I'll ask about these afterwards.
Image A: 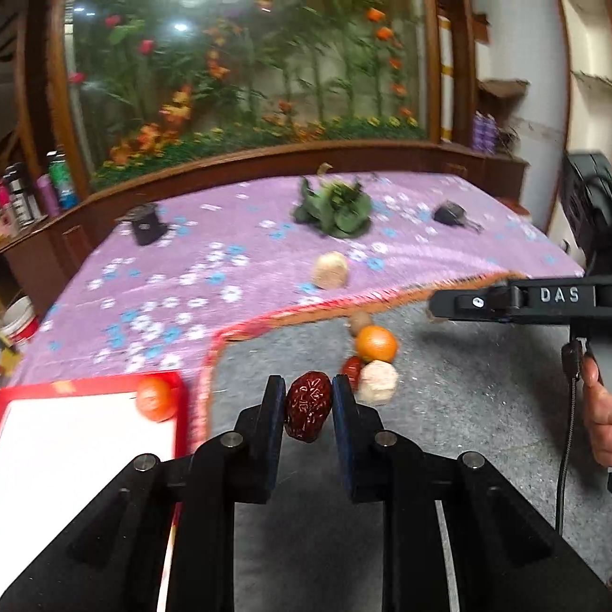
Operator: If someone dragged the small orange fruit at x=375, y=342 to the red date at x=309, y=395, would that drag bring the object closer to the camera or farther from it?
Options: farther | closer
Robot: closer
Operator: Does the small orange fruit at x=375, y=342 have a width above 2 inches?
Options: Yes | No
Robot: No
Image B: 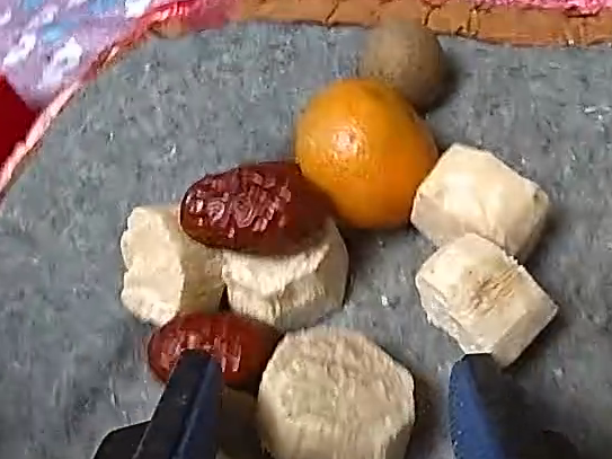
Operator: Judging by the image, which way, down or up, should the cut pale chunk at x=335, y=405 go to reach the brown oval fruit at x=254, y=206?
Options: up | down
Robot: up
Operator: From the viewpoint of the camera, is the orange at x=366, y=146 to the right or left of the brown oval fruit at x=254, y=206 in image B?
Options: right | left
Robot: right
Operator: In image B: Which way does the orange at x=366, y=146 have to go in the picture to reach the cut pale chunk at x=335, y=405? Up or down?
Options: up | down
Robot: down
